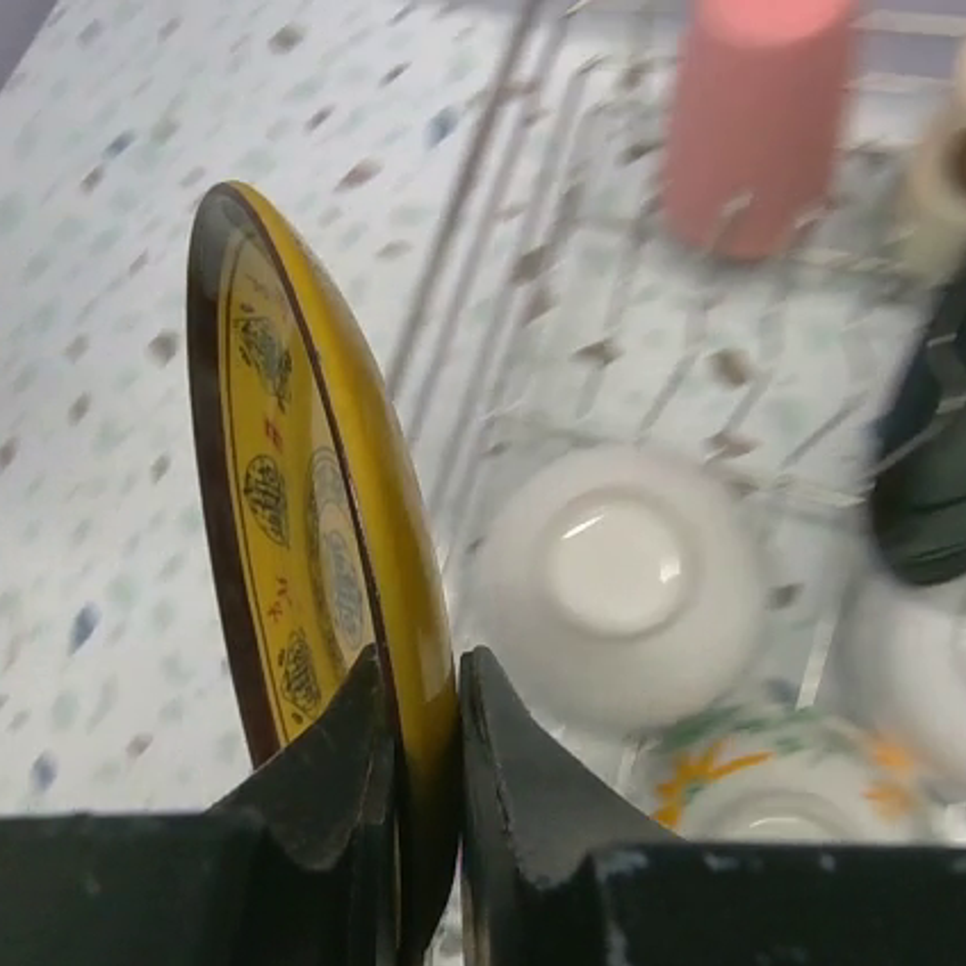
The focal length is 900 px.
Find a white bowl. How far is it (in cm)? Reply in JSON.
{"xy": [620, 582], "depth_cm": 30.9}
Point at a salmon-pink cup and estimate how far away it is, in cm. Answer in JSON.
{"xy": [752, 126], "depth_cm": 33.0}
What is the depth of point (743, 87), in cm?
31.8
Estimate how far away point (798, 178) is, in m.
0.355
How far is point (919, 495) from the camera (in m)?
0.319
